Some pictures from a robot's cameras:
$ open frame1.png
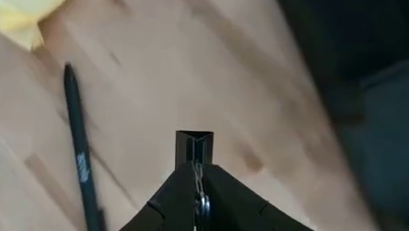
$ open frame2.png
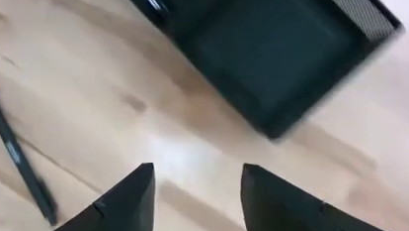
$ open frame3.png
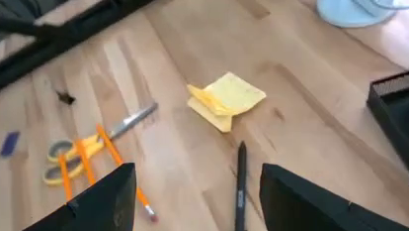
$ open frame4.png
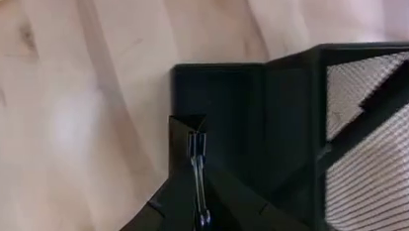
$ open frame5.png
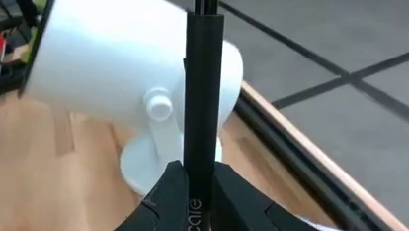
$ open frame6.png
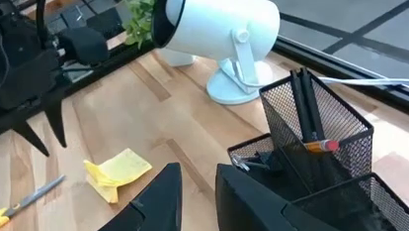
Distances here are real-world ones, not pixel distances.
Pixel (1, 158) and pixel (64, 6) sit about 1.181 m from each other.
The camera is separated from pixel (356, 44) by 1.939 m.
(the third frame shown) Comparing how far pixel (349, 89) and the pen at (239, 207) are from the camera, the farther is pixel (349, 89).
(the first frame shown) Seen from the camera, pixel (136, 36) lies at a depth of 0.223 m.
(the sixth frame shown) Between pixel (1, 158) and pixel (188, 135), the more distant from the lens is pixel (1, 158).
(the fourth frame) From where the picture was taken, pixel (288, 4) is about 0.223 m away.
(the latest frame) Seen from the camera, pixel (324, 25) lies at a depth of 2.204 m.
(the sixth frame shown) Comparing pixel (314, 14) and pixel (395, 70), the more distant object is pixel (314, 14).
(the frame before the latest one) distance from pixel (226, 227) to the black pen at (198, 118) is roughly 0.031 m
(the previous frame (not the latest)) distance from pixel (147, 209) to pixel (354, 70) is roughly 2.040 m
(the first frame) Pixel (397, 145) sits 0.221 m from the camera.
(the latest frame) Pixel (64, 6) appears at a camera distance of 1.524 m.
